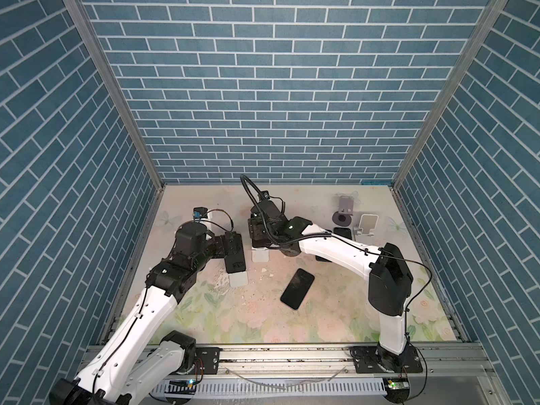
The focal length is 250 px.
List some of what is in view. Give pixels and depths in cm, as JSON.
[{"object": "white stand", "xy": [239, 279], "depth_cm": 91.8}]
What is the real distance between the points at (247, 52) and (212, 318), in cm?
89.5
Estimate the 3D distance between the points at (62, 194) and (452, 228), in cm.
125.7
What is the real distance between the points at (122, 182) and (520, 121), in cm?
128.0
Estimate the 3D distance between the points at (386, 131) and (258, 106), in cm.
55.9
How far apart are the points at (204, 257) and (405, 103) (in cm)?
93.4
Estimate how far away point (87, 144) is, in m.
0.782
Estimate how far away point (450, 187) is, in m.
0.914
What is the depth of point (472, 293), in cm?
81.2
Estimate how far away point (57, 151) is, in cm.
67.3
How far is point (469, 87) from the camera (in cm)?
83.1
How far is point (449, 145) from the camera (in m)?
0.921
